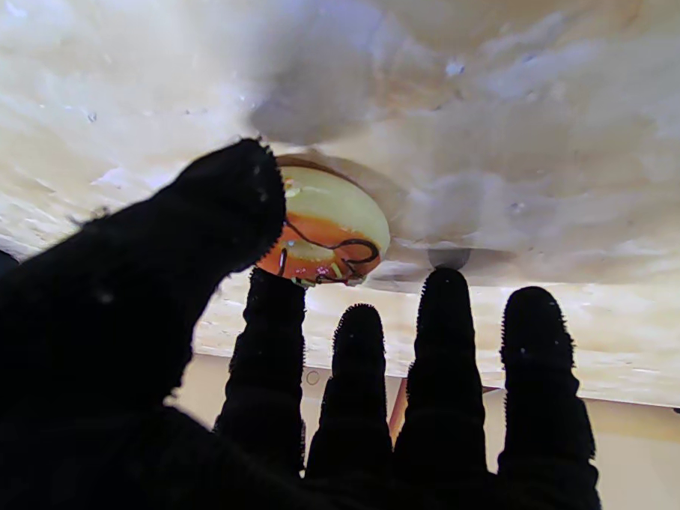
Input: From this vantage point, how far off is point column 496, row 184? Measure in centimetres. Number only.
Output: 10.6
Input: At what distance from the camera does point column 335, row 108 appear? Measure in centimetres. Number only.
Output: 9.1
Input: What's the range from the camera to point column 643, row 61? Measure in centimetres. Number only.
Output: 7.0
Input: Guess how far point column 619, row 446 is from the lens. Measure in centimetres. Number only.
Output: 31.3
Input: Estimate, in the real 3D scene, the distance from point column 335, row 108 to point column 19, row 210. Measure in centimetres. Number only.
Output: 15.9
Input: Could you figure out which of point column 402, row 77 and point column 31, row 240 is farther away?
Output: point column 31, row 240
Input: Estimate the distance from the camera to point column 19, row 210. Measure in centimetres. Number only.
Output: 17.2
